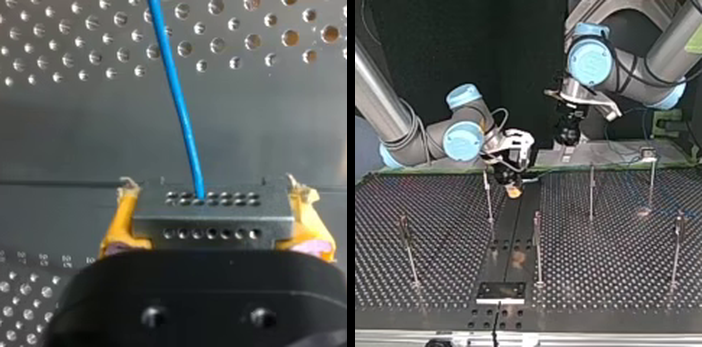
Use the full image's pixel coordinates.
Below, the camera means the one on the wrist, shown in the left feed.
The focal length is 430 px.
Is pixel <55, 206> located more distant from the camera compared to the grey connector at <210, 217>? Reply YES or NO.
YES
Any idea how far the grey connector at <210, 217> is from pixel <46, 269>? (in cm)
23.8
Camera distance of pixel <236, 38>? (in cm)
23.6
